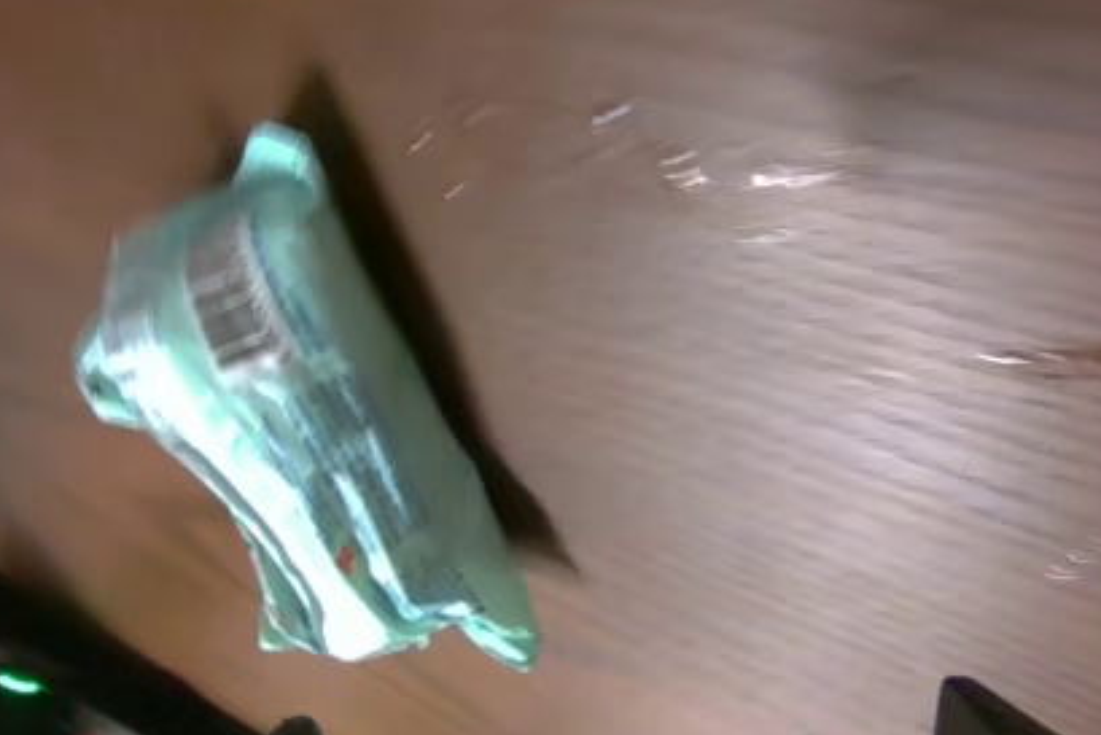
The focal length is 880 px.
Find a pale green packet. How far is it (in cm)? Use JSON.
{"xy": [246, 359], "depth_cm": 15.9}
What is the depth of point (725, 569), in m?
0.184
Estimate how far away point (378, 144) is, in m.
0.158
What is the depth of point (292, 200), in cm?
15.9
